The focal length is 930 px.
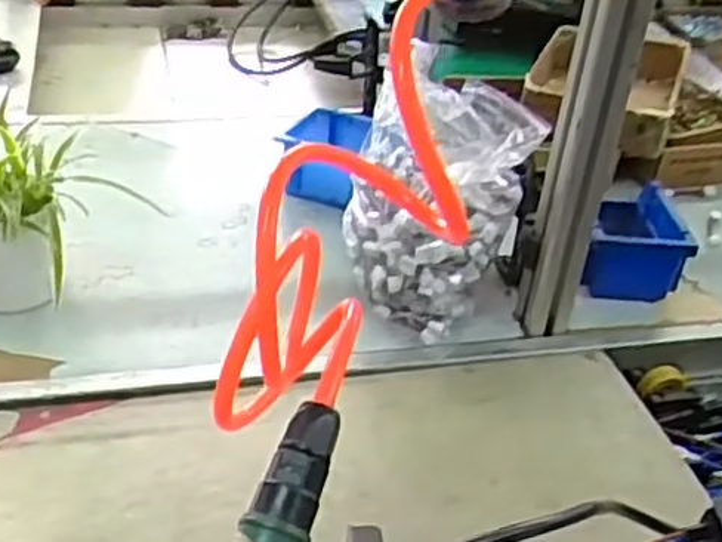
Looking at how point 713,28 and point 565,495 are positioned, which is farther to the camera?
point 713,28

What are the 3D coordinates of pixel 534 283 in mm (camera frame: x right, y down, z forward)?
(158, 11, 848)

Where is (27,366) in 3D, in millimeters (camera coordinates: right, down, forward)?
(-281, 80, 777)

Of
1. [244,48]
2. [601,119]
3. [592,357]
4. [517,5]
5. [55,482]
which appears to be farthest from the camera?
[244,48]

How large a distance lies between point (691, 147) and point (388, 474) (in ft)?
2.14

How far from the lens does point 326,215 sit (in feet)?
3.33

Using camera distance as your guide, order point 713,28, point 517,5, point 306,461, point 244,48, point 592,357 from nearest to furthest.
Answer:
point 306,461
point 592,357
point 517,5
point 244,48
point 713,28

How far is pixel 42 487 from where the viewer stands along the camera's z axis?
2.197 ft

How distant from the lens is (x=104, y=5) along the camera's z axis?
165.0 centimetres

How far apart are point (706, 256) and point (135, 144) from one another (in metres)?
0.68

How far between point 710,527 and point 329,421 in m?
0.25

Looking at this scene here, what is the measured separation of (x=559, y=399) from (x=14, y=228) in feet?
1.53

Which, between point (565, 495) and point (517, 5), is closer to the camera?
point (565, 495)

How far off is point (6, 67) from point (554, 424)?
93.4cm

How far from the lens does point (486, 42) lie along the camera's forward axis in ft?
4.83

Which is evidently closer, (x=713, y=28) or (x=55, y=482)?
(x=55, y=482)

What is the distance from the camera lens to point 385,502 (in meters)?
0.70

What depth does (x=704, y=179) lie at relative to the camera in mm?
1135

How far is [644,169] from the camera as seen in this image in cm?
112.2

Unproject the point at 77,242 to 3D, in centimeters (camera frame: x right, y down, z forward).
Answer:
(-29.2, -3.0, 95.3)

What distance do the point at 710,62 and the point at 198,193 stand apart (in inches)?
41.52

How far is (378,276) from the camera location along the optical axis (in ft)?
2.74

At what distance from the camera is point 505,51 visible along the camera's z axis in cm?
144.6
